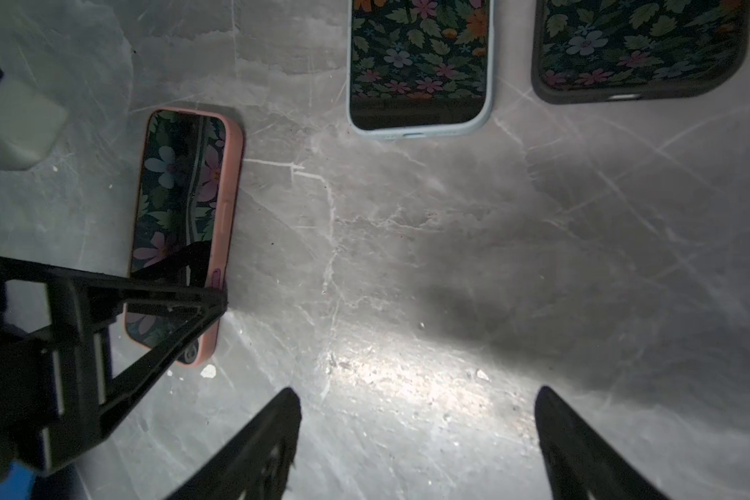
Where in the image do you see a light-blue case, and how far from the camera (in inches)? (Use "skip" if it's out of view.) (419, 65), 5 inches
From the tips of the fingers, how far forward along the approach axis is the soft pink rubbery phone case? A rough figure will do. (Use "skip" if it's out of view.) approximately 4 inches
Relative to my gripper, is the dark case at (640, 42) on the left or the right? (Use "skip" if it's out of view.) right
